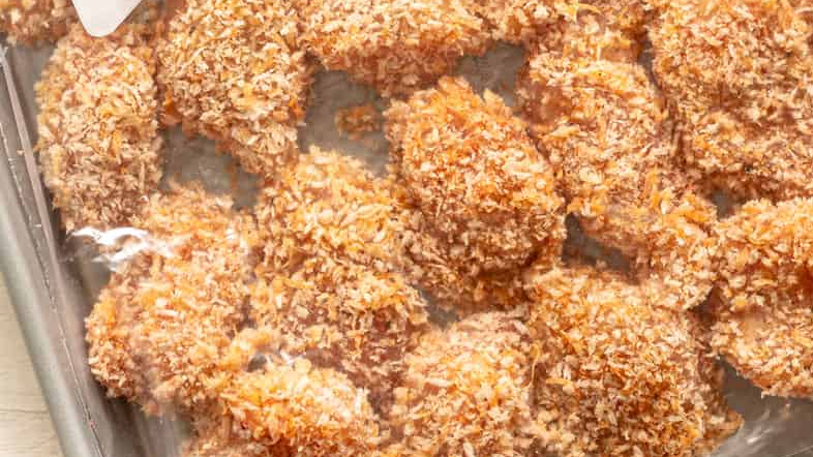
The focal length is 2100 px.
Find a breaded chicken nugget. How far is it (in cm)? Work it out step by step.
Pixel: (620, 146)
Edge pixels: (567, 23), (686, 306)
Span in pixels = sqrt((686 - 567)**2 + (306 - 23)**2) = 307 px
Physical span ~ 8.2 cm
Distance = focal length * physical span / span in pixels = 2100 * 8.2 / 307 = 56.1 cm
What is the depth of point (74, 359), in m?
0.572
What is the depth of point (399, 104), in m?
0.568
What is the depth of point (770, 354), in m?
0.557
